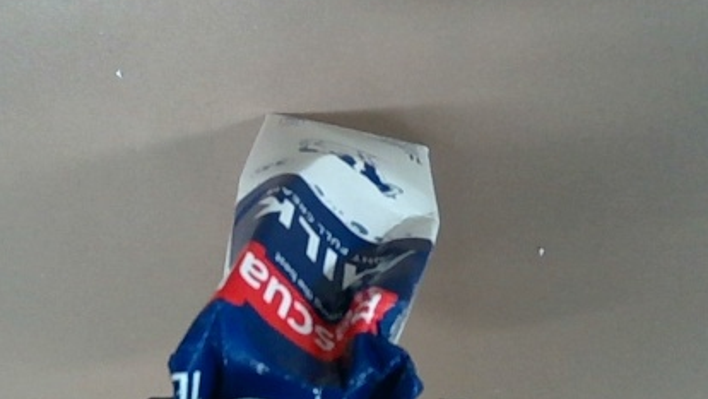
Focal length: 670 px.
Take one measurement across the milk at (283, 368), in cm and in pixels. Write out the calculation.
True size ≈ 5.4 cm
Opposite edges: (172, 355), (420, 384)
Apparent size = √((420 - 172)² + (384 - 355)²) = 250 px
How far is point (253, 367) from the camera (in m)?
0.133
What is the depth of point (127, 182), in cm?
31.5
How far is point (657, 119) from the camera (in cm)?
29.7
